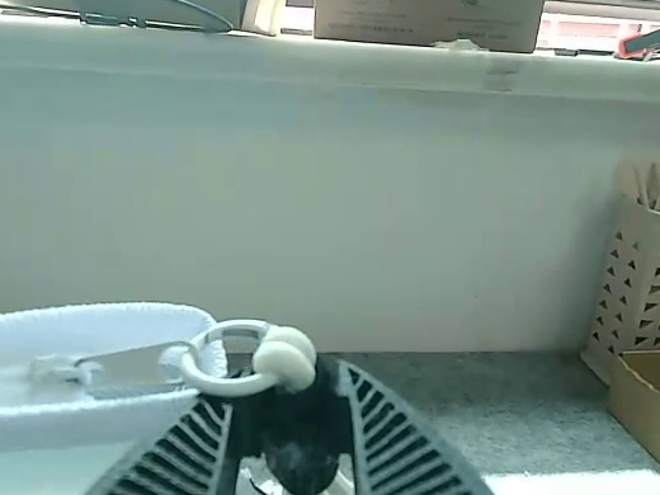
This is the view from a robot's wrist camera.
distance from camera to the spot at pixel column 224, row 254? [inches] about 18.7 inches
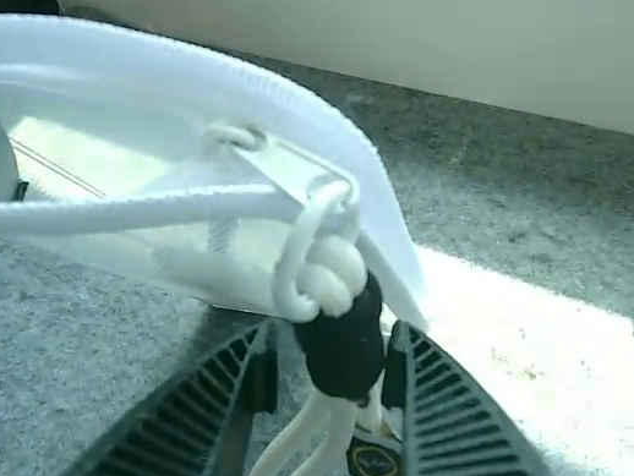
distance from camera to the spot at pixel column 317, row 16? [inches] about 18.6 inches
